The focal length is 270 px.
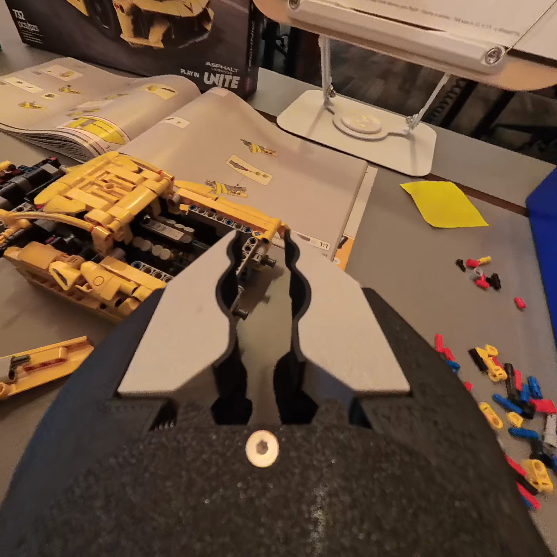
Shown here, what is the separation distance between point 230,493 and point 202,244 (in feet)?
0.574

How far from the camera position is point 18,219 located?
0.171 metres

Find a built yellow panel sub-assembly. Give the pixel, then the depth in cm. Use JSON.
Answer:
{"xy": [19, 370], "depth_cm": 16.1}

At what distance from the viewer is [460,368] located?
0.703 ft

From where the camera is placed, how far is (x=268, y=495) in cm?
4.6

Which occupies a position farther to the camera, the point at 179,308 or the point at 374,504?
the point at 179,308

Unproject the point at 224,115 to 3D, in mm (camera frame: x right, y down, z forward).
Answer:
(-68, -204, 320)

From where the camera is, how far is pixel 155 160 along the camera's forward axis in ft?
0.827

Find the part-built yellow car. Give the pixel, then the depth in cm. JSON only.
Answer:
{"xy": [112, 219], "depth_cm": 16.1}

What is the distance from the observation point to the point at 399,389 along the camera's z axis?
0.218ft

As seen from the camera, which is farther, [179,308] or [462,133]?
[462,133]

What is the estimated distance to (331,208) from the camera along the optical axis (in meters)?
0.293

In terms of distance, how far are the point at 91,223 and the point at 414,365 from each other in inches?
7.10

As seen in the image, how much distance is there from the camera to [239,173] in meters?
0.296

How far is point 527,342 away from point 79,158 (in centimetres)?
45.3

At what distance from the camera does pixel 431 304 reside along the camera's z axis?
9.61 inches

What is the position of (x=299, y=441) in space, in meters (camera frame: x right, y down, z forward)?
(0.004, 0.030, 0.053)

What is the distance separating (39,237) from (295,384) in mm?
202

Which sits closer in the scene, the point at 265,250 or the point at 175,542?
the point at 175,542
